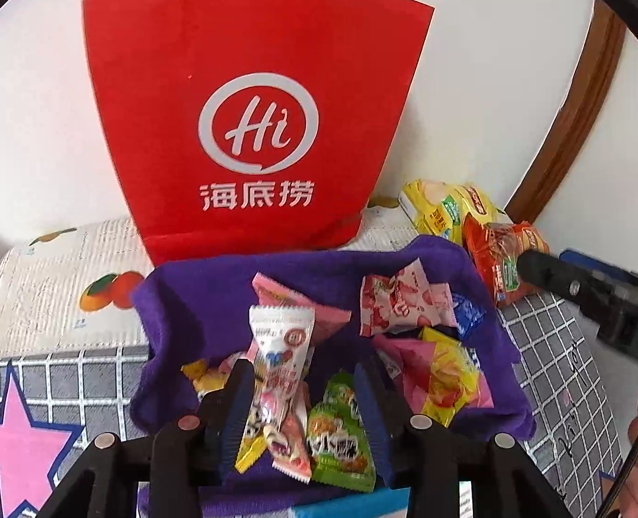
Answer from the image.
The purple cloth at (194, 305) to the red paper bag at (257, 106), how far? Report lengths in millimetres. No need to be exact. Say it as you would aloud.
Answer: One hundred seventy-three millimetres.
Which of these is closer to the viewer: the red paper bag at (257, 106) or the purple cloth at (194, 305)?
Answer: The red paper bag.
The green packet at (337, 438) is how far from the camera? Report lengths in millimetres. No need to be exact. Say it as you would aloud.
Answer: One hundred sixty-four millimetres.
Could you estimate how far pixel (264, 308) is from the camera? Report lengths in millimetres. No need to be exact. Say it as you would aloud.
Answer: One hundred seventy millimetres.
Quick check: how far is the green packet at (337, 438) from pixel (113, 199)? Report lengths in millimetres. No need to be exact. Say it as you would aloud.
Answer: Three hundred sixty-one millimetres.
